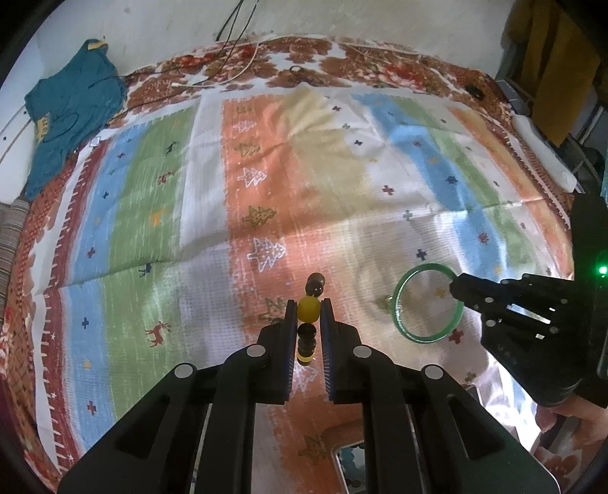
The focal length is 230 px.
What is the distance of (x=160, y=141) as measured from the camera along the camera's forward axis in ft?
1.160

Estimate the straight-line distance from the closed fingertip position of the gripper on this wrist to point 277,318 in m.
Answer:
0.115

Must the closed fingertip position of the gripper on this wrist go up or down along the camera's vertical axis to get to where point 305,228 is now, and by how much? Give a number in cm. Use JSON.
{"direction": "up", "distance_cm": 6.0}

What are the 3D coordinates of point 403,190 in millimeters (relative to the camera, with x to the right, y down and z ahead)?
(149, -94, 334)

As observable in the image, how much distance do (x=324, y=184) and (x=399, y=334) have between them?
22.2 cm

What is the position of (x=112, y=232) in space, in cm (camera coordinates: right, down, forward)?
(-29.1, -2.7, 25.7)

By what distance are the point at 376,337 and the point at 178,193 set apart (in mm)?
324

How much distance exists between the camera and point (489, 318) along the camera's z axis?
128 millimetres

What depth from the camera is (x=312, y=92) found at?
0.443 metres

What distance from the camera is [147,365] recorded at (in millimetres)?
188

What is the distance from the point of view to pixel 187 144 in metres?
0.348

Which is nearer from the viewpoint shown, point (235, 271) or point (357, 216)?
point (235, 271)

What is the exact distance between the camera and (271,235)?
26.5 cm

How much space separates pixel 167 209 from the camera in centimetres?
28.2

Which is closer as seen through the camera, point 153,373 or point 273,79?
point 153,373

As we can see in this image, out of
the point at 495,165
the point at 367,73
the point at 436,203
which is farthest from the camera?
the point at 367,73

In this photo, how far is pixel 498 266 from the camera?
285 mm

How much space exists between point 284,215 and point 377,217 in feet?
0.398

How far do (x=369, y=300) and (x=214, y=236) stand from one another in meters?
0.200

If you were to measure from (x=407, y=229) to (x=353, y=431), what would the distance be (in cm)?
25.4

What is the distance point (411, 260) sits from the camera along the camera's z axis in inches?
11.02

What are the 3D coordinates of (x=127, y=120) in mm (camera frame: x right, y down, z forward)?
(-477, -344, 404)

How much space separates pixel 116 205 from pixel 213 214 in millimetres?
188

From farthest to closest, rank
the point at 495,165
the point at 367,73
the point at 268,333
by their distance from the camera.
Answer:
the point at 367,73, the point at 495,165, the point at 268,333

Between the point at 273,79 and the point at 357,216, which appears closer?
the point at 357,216

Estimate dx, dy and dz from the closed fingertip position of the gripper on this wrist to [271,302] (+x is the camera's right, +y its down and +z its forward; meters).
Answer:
(-0.039, 0.021, 0.113)

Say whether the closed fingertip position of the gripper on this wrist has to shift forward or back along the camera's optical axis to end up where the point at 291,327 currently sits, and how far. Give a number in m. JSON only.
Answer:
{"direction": "back", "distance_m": 0.035}
